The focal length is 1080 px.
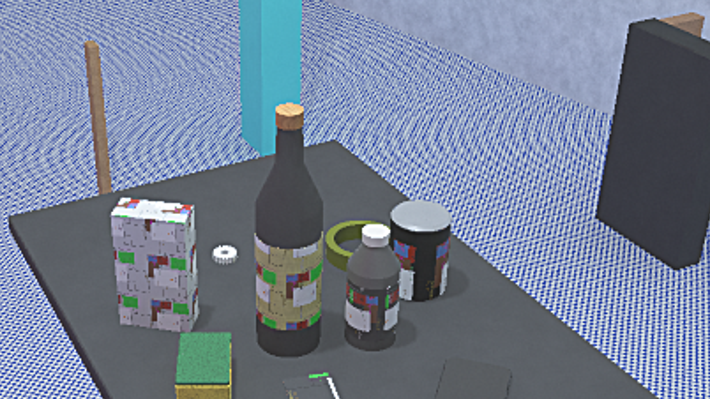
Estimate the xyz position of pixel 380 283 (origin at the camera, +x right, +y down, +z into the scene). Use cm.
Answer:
(2.8, 9.5, 123.3)

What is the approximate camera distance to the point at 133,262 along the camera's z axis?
1.254 metres

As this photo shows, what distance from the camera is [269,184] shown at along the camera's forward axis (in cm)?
117.6

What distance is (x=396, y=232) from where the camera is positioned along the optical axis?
1335mm

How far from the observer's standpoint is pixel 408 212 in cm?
134.6

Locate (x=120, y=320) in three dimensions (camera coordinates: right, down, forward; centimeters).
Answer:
(-28.5, 14.9, 130.0)

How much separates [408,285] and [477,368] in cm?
15.5

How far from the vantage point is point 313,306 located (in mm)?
1242

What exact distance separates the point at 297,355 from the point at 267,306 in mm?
74

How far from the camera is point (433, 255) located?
1.336 m

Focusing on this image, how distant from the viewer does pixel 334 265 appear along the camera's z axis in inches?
56.47

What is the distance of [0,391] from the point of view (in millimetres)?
2457

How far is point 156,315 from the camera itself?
1287mm

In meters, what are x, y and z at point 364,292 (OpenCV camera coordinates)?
(0.011, 0.106, 1.240)
